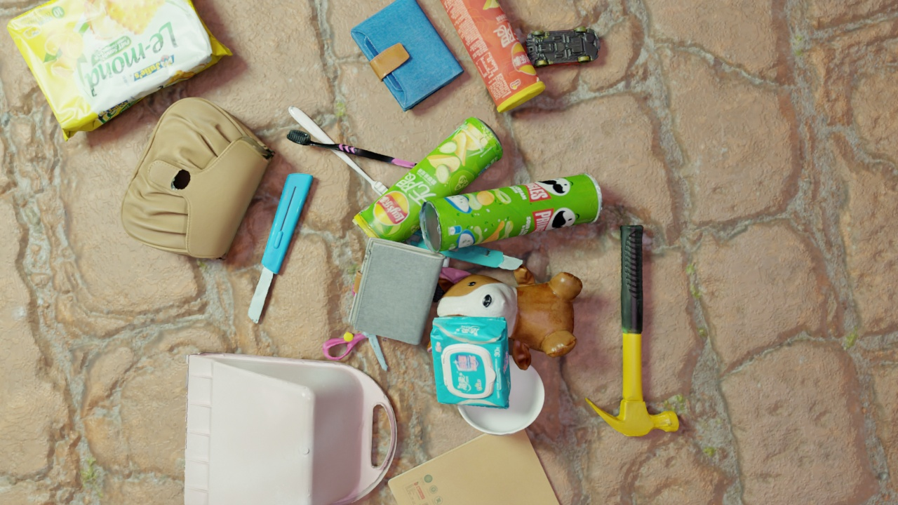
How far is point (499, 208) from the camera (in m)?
0.813
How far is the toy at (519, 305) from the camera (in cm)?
86.0
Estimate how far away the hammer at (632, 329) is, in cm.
91.3
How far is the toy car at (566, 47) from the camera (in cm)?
89.6
